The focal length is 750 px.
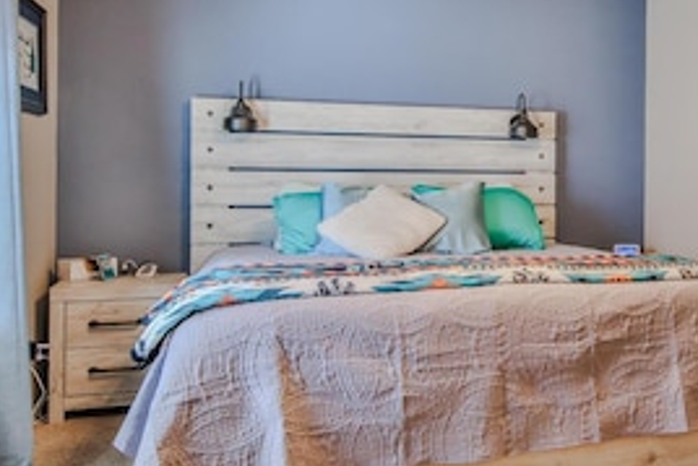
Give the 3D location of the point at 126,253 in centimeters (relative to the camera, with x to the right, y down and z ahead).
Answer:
(-107, 9, 417)

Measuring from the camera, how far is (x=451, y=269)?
2.69m

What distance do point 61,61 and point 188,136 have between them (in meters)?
0.69

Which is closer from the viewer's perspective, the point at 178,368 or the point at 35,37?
the point at 178,368

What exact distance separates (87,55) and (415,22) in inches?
66.4

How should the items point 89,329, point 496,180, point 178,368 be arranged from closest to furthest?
point 178,368, point 89,329, point 496,180

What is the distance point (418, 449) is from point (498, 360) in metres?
0.33

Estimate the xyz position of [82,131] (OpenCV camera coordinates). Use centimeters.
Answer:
(-128, -53, 412)

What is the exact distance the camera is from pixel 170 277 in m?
3.96

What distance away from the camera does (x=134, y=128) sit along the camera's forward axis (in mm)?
4140

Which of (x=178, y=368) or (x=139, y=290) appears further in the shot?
(x=139, y=290)

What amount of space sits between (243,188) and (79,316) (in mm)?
985

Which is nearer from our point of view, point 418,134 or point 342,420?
point 342,420

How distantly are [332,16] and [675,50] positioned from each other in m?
1.98

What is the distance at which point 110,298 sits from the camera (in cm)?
355

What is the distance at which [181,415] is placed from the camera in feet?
6.77

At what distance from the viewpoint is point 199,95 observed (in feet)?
13.6

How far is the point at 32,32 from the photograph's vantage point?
361 cm

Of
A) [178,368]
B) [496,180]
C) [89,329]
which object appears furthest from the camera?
[496,180]

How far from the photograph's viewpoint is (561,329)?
7.21 feet

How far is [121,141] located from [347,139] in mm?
1127

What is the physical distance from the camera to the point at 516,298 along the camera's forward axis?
222 cm

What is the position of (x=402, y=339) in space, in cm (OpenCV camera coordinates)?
(16, 29, 215)
